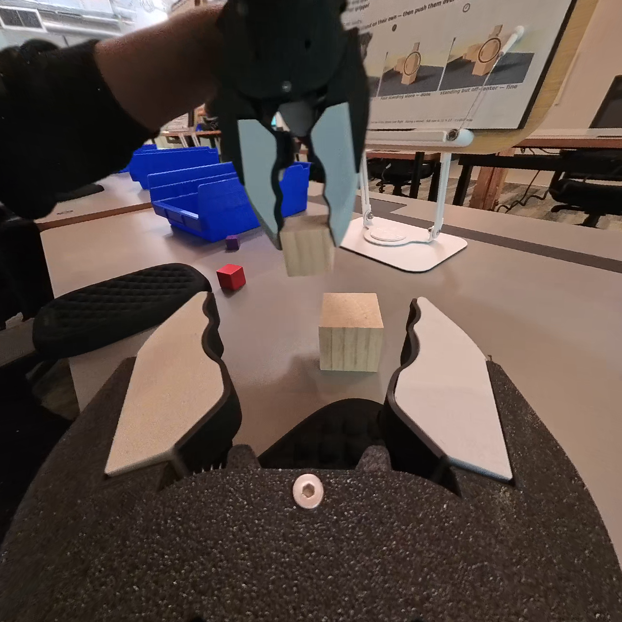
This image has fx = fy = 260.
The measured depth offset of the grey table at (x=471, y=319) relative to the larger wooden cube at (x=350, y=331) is 7.7 centimeters.
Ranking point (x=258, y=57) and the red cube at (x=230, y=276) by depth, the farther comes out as the red cube at (x=230, y=276).
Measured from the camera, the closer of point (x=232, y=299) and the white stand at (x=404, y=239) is point (x=232, y=299).
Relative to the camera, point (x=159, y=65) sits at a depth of 20.8 centimeters.
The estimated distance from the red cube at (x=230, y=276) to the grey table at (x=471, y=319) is 28.7 centimeters.
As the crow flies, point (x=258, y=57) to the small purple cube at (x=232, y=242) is 31.9 centimeters.
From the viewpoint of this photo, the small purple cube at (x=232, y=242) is 45.6 centimeters away.
